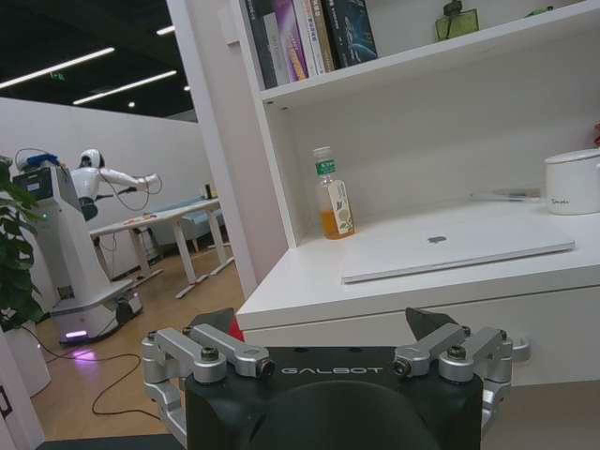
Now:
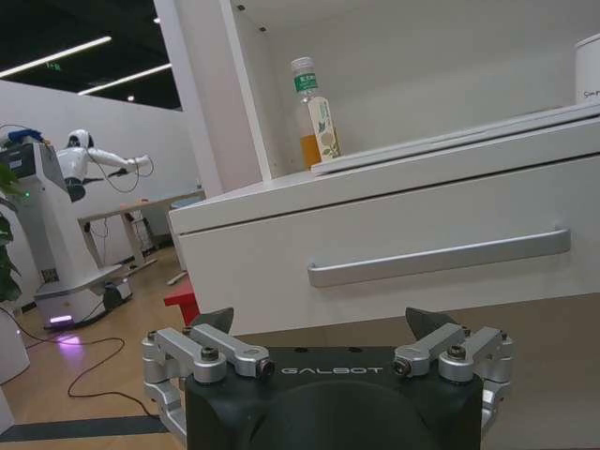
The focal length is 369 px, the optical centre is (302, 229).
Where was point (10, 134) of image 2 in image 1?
[29, 159]
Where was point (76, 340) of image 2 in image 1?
[91, 356]
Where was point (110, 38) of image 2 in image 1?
[113, 50]
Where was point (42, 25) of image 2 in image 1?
[47, 38]
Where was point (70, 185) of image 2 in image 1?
[84, 204]
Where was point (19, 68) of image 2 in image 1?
[22, 78]
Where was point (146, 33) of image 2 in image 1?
[149, 43]
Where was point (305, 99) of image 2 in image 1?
[324, 181]
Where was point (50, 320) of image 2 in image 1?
[66, 335]
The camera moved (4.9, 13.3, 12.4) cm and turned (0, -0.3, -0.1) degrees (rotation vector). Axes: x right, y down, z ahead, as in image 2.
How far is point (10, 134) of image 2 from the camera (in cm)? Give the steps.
Same point in image 1: (29, 159)
Lens distortion: small
With the camera's turn undone = (29, 159) rotated by (0, 0.3, 0.1) degrees = (32, 159)
Shift in y = 159 − 134 = 25 px
Pixels from centre = 159 − 229 = -70 px
Depth = (focal length × move down − pixels from centre × move ahead) ÷ shift = (369 × 13.3 − (-70) × 12.4) ÷ 25 = (4907.7 − (-868)) ÷ 25 = 5775.7 ÷ 25 = 231.0 cm
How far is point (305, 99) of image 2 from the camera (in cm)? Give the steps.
Same point in image 1: (324, 181)
Lens distortion: small
With the camera's turn undone = (324, 181) rotated by (0, 0.3, 0.1) degrees = (326, 181)
Shift in y = 181 − 99 = 82 px
Pixels from centre = 181 − 229 = -48 px
Depth = (focal length × move down − pixels from centre × move ahead) ÷ shift = (369 × 13.3 − (-48) × 12.4) ÷ 82 = (4907.7 − (-595.2)) ÷ 82 = 5502.9 ÷ 82 = 67.1 cm
